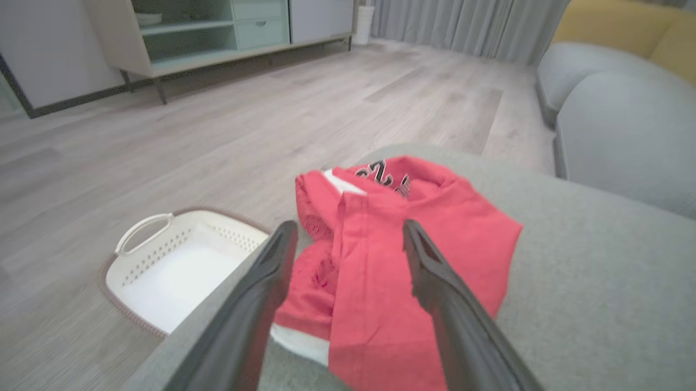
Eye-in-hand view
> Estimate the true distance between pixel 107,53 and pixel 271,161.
1119 mm
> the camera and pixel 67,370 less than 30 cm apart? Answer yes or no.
No
